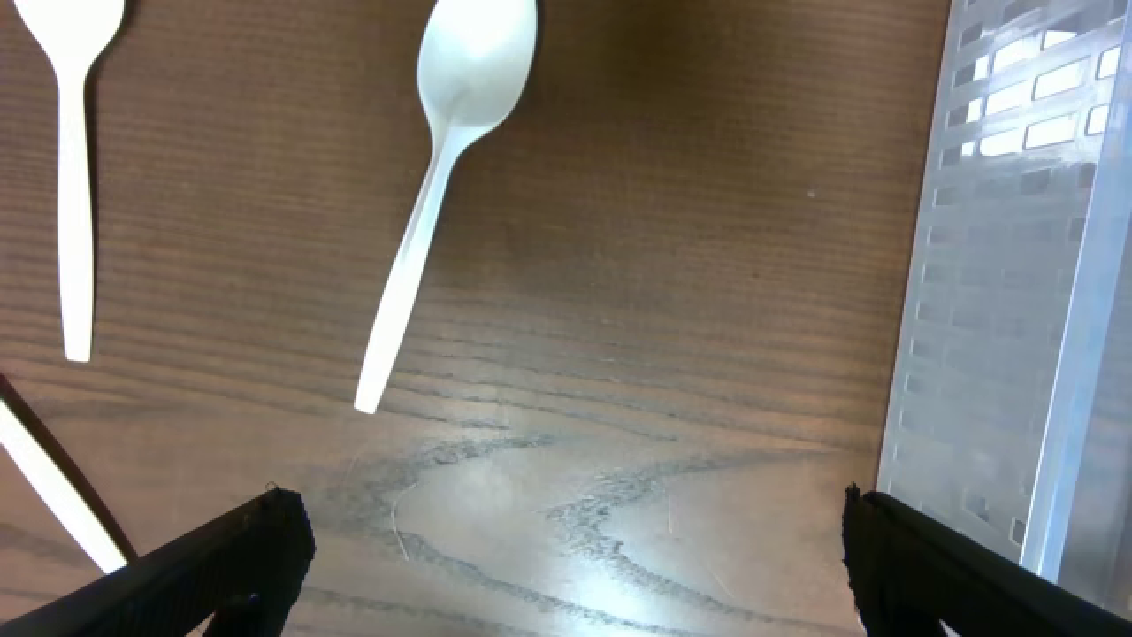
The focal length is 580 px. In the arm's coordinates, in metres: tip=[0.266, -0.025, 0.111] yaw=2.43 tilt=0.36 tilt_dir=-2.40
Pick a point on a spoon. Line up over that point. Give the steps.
Spoon: pixel (478, 46)
Going straight down, the gripper lands at: (553, 375)
Error right in the picture ≈ -0.027 m
Error up in the picture ≈ 0.117 m
Picture right, in the arm's axes = (cos(yaw), sin(yaw)) = (cos(2.43), sin(2.43)) = (-0.757, 0.653)
Picture up, in the arm's axes = (-sin(yaw), cos(yaw)) = (-0.653, -0.757)
Move = error right × picture right + error up × picture up = -0.027 × (-0.757, 0.653) + 0.117 × (-0.653, -0.757) = (-0.056, -0.106) m
Goal = tip + move = (0.266, -0.025) + (-0.056, -0.106) = (0.210, -0.131) m
Length of the move = √((-0.056)² + (-0.106)²) = 0.120 m
Already lined up (within 0.02 m)? 0.120 ≥ 0.02, so no
